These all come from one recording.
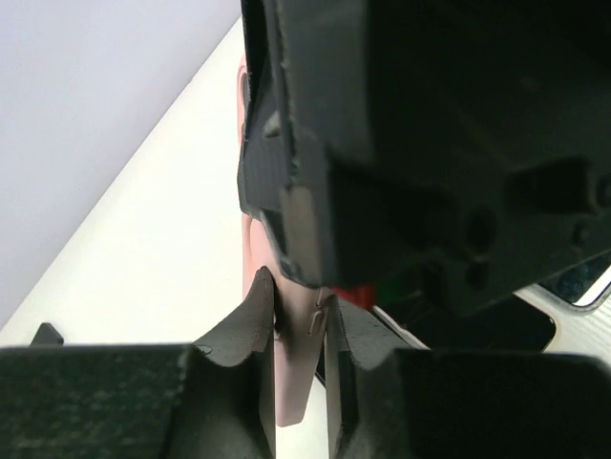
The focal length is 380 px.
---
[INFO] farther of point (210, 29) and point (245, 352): Point (210, 29)
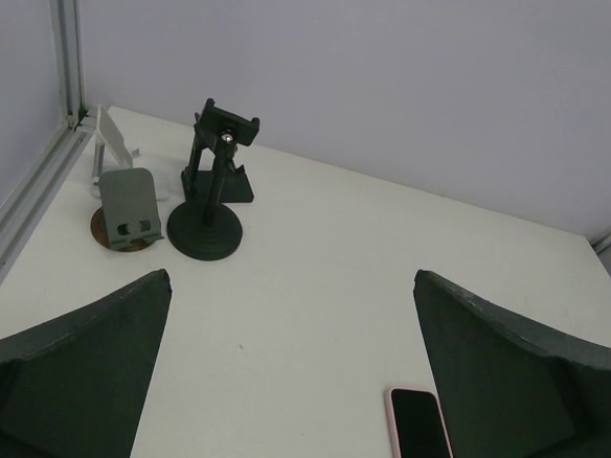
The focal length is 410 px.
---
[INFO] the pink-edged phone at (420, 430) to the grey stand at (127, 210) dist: 0.47 m
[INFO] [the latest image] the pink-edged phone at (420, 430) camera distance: 0.52 m
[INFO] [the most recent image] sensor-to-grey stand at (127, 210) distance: 0.53 m
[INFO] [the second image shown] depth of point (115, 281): 0.52 m
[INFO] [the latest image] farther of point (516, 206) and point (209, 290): Point (516, 206)
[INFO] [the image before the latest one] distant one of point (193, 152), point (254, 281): Point (193, 152)
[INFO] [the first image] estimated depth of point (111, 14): 0.49 m
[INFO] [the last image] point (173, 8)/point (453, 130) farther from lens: Point (453, 130)
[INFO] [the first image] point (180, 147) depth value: 0.55 m
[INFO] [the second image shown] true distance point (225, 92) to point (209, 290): 0.37 m
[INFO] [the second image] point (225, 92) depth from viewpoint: 0.74 m
